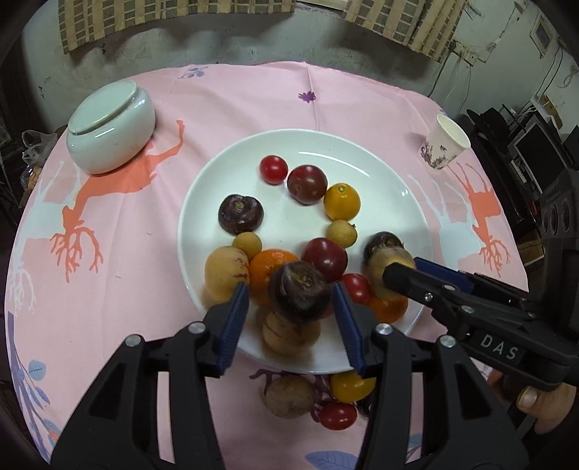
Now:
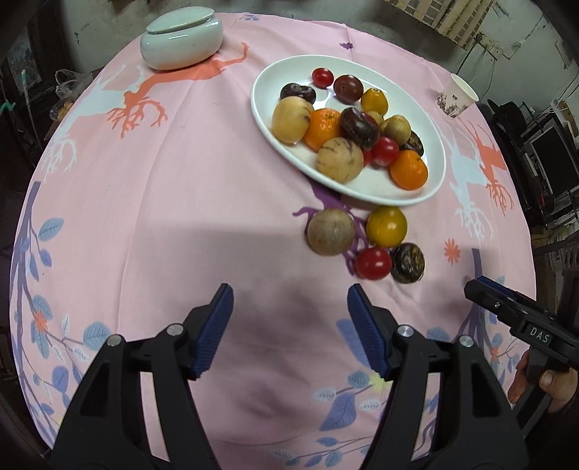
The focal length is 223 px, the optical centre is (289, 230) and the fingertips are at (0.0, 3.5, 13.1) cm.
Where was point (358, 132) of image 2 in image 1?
[302, 312]
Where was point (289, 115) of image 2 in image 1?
[219, 278]
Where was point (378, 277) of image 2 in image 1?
[343, 427]
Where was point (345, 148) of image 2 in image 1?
[291, 330]
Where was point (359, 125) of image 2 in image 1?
[301, 305]
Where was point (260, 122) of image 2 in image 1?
[190, 292]
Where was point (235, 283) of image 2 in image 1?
[217, 428]
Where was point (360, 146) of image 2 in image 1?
[310, 321]
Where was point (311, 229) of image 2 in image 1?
[267, 401]
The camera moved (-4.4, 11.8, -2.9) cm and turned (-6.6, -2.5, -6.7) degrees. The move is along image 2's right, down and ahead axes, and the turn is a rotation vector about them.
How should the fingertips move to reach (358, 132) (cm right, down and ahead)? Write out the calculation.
Match in image 1: (302, 312)
Lens distortion: too large to triangulate
Depth by eye ≈ 16.6 cm
Right of the camera ≈ 5.8 cm
Down from the camera ≈ -8.1 cm
Offset = (right, down, depth) - fingertips = (5.8, -8.1, 16.6) - (0.0, 3.5, 13.1) = (5.8, -11.6, 3.5) cm
Would closing now pinch that exact spot? no
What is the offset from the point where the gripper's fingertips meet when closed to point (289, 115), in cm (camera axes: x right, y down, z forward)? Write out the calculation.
Match in image 1: (219, 278)
Lens distortion: too large to triangulate
Depth by eye ≈ 17.8 cm
Right of the camera ≈ 0.0 cm
Down from the camera ≈ -10.1 cm
Offset = (right, down, depth) - fingertips = (0.0, -10.1, 17.8) - (0.0, 3.5, 13.1) = (0.0, -13.6, 4.7) cm
Would closing now pinch that exact spot? no
